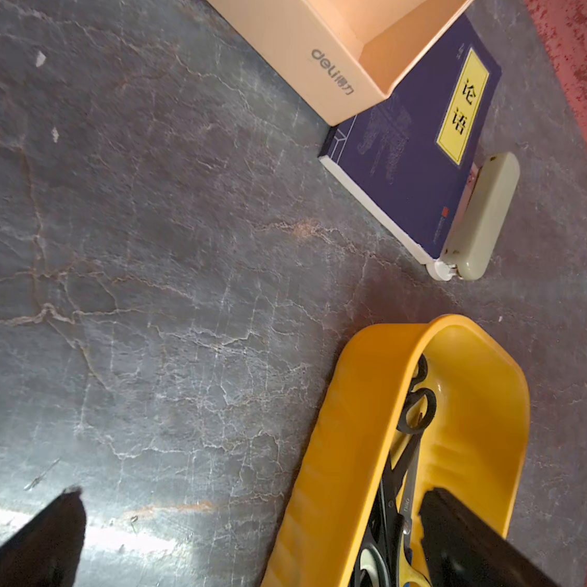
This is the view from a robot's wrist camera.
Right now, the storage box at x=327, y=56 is 0.202m from the gripper tips.
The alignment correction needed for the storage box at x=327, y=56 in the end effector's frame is 0.040m to the right and 0.116m up.
